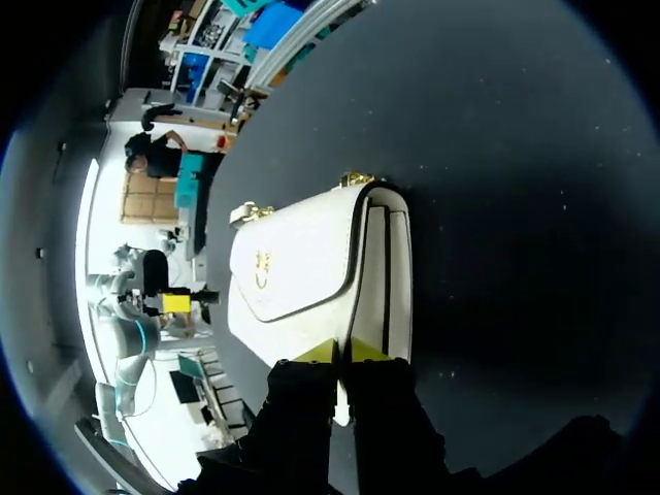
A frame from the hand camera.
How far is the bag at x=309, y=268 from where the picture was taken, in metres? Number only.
0.118
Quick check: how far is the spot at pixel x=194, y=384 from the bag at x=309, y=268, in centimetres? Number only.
344.1
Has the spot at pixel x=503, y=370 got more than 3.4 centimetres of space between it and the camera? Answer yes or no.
Yes
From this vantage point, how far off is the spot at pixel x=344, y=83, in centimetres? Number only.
17.6
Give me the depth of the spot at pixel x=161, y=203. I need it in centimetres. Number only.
218.3
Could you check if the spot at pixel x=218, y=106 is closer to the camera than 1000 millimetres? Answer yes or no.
No
